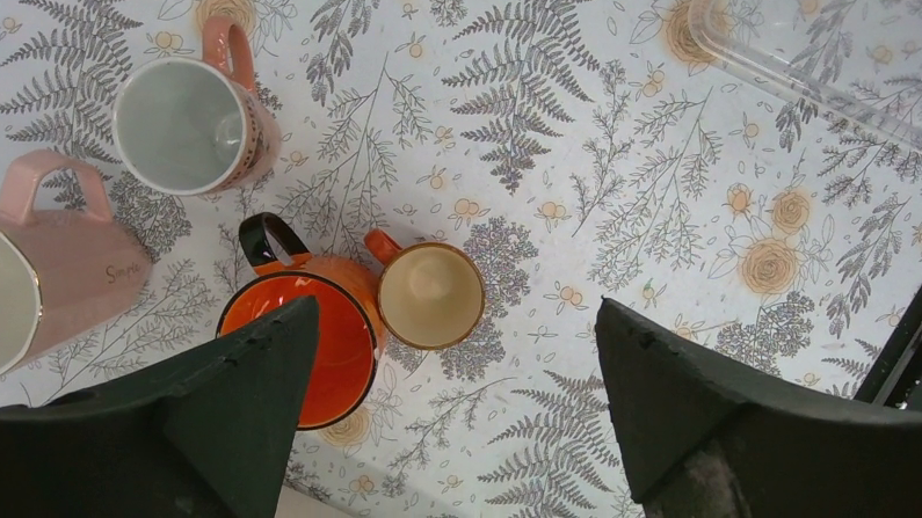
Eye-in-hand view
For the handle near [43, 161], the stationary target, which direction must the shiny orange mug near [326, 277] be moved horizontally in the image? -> left
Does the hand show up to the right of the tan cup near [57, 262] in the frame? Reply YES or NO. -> YES
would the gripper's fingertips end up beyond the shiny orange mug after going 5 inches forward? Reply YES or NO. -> YES
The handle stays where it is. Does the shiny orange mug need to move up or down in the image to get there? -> up
